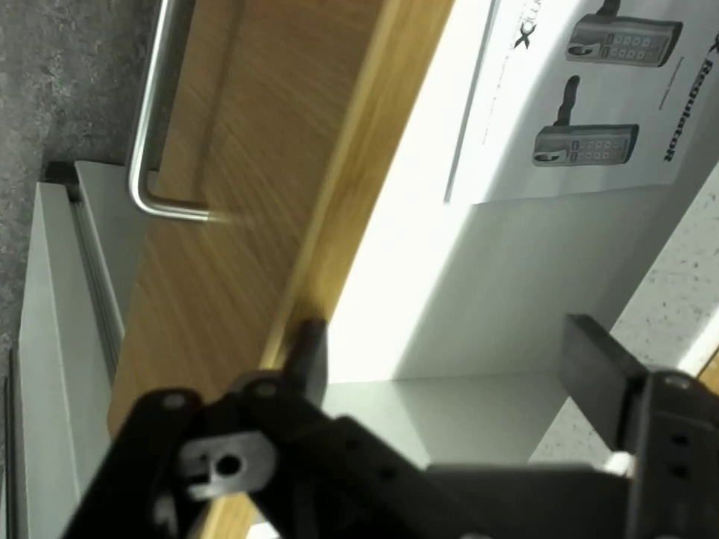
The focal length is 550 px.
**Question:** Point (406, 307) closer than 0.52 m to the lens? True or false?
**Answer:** true

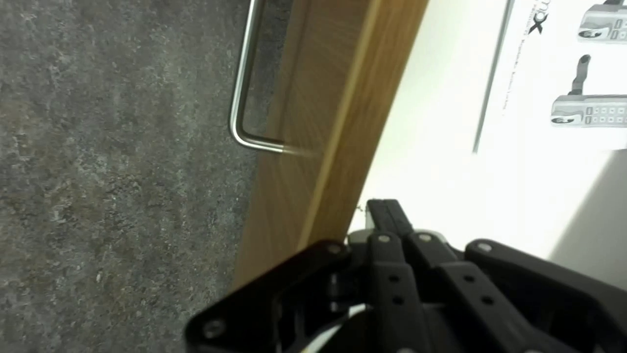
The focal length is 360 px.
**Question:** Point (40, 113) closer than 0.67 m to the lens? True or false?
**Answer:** false

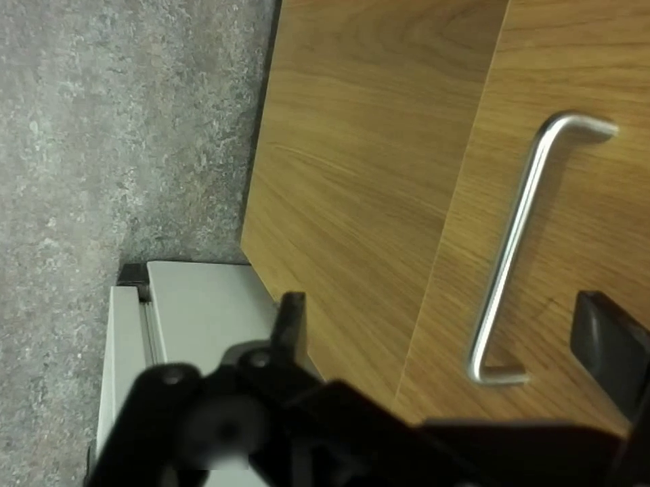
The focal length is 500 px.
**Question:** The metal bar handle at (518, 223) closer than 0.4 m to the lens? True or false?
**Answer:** true

